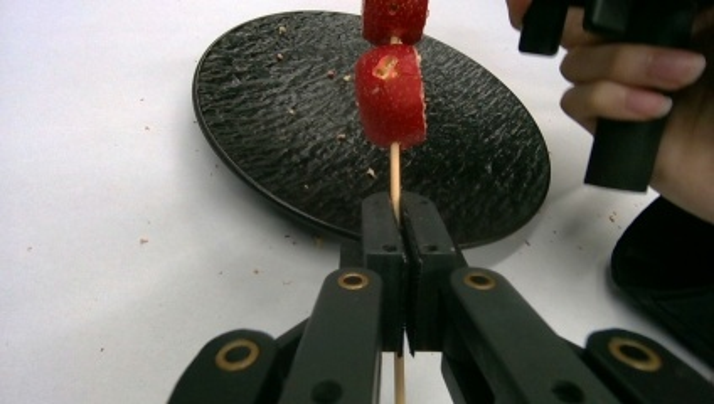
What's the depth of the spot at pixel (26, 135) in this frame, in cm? Around 16.7 cm.
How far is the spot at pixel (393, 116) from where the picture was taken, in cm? It's about 9.4 cm away.
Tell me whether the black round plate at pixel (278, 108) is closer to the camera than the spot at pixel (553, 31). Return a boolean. False
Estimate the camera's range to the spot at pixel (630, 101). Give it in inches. About 5.7 in from the camera.
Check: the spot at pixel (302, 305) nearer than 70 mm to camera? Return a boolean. False
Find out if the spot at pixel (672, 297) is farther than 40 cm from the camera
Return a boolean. False
